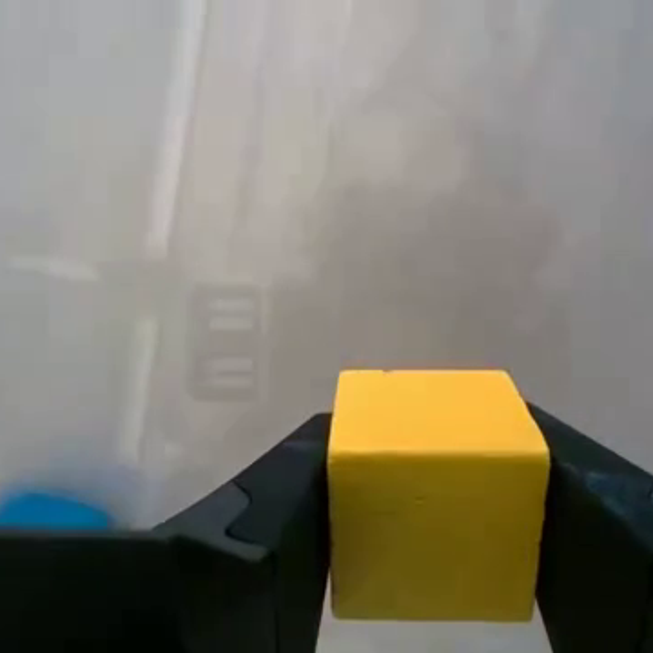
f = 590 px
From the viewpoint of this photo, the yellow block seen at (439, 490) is 3.0 inches away.
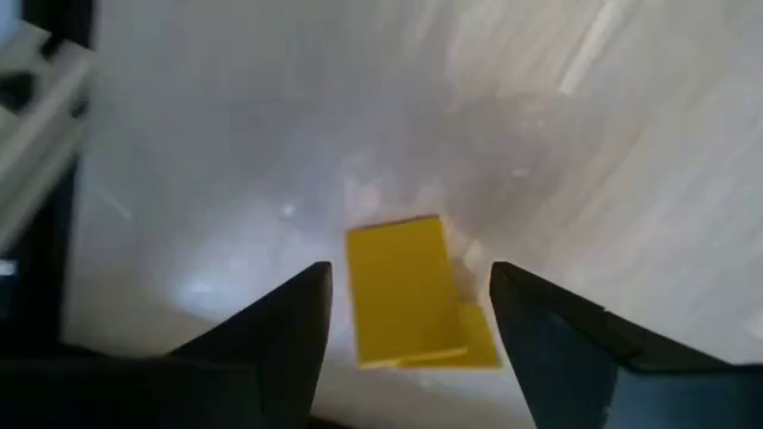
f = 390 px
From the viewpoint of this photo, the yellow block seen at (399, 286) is 4.4 inches away.
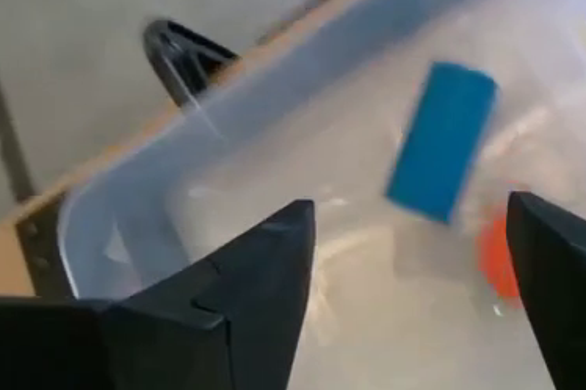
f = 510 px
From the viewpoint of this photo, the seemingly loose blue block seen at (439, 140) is 8.4 inches away.
